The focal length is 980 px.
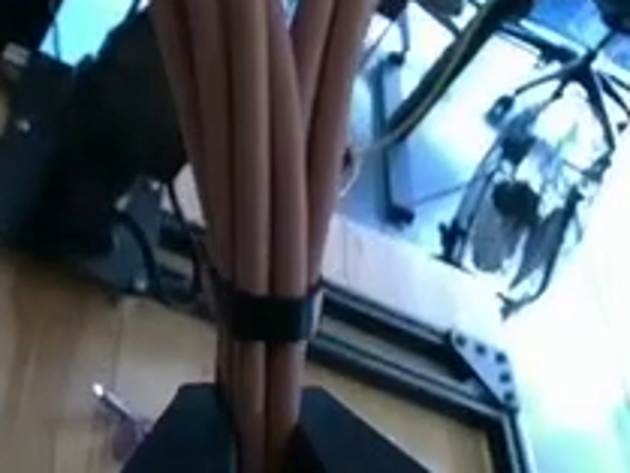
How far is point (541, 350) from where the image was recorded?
266.0 cm

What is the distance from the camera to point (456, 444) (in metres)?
0.757

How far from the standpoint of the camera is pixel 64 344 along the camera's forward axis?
1.987 ft

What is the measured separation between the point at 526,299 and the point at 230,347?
7.958 feet

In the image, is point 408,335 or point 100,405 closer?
point 100,405

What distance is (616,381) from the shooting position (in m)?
2.768

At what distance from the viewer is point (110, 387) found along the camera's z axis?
1.977 feet

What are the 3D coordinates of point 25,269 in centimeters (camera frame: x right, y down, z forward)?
(-19.2, 2.2, 62.8)

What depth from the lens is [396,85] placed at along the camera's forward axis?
3.144 meters

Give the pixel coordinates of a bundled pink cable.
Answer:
(242, 46)

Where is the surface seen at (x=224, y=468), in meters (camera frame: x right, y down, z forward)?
(-0.008, 0.020, 0.082)

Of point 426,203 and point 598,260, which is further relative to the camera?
point 598,260

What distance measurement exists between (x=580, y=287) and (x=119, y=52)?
2.629m

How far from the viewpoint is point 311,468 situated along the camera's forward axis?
0.084 m

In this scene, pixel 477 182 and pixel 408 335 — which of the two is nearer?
pixel 408 335

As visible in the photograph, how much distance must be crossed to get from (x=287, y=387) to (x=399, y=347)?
701mm

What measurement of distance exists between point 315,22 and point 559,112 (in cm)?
333.5

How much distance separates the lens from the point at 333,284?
78.9 centimetres
